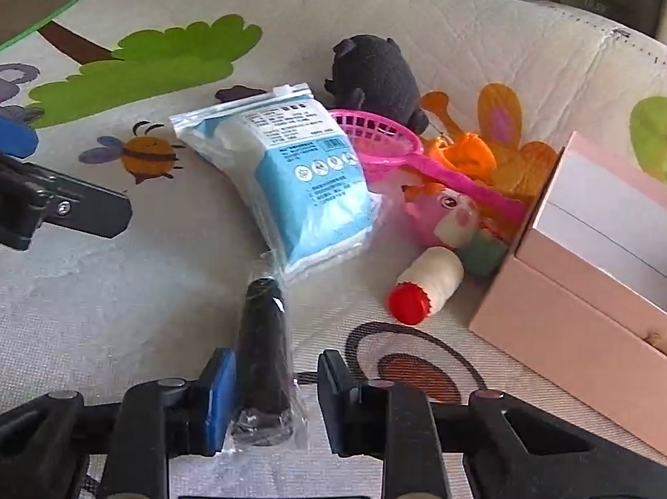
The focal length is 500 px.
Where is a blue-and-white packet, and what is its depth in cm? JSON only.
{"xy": [307, 188], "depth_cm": 24.5}
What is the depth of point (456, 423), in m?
0.086
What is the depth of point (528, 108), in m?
0.403
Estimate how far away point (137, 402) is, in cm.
8.5
